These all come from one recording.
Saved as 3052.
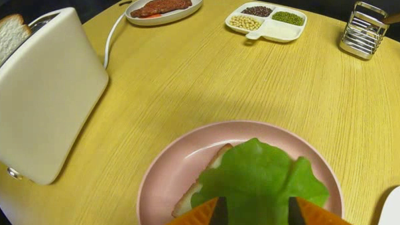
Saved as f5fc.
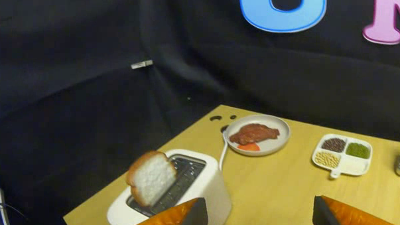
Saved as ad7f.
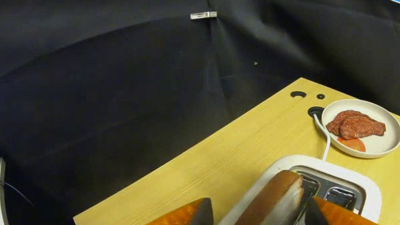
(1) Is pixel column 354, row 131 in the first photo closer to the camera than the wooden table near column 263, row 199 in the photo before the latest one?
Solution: Yes
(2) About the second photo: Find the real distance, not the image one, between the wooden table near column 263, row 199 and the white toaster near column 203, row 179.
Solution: 0.19 m
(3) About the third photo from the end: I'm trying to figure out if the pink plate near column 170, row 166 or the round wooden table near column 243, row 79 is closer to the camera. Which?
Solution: The pink plate
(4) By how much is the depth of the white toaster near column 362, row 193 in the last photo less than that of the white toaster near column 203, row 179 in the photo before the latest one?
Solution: 0.18 m
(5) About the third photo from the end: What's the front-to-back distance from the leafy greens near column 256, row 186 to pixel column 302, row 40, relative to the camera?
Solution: 0.20 m
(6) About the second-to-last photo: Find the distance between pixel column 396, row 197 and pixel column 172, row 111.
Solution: 0.98 m
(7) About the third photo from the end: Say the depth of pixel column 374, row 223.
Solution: 0.15 m
